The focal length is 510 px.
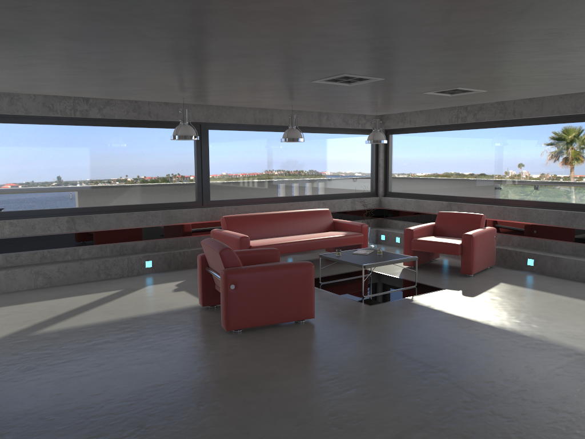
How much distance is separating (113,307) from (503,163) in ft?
22.5

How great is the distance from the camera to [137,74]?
197 inches

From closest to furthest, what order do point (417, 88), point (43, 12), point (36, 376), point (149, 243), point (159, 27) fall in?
point (43, 12)
point (159, 27)
point (36, 376)
point (417, 88)
point (149, 243)

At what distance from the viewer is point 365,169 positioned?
11.2 metres

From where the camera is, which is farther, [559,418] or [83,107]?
[83,107]

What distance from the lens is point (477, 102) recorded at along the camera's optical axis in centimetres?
762

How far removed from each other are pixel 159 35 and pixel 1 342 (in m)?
3.55

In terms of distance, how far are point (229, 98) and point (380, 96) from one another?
2.07 m

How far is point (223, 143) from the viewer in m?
9.20

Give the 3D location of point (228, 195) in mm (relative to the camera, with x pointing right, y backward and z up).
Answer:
(-1185, -9344, 448)

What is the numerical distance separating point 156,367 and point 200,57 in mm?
2678

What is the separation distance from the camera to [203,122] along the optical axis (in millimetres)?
8870

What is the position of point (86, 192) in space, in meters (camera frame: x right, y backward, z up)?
(-3.23, -7.94, 0.43)

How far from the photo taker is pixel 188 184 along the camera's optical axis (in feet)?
29.2

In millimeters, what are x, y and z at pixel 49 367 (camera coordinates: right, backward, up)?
(-2119, -4416, -1292)

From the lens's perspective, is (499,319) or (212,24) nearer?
(212,24)

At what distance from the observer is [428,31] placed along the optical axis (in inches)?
135

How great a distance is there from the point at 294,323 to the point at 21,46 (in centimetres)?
366

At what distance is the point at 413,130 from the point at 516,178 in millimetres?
2505

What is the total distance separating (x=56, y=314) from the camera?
597 centimetres

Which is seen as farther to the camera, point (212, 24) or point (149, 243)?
point (149, 243)

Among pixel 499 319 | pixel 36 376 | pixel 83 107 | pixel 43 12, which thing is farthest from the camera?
pixel 83 107

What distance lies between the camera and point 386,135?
36.8ft
